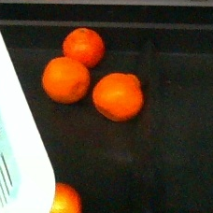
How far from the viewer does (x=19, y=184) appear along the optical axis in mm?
198

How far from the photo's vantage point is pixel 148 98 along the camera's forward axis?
0.721 m

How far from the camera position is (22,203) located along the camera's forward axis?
0.191m

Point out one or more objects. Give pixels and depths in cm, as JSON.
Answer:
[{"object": "oranges", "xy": [82, 80], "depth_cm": 70.3}]

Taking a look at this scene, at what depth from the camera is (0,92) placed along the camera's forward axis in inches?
9.25

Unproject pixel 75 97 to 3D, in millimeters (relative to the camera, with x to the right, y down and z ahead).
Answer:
(-59, -17, 696)

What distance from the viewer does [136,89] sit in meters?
0.708

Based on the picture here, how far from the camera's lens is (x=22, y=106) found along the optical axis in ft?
0.759

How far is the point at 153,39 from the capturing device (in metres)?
0.862

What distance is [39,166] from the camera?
0.206m
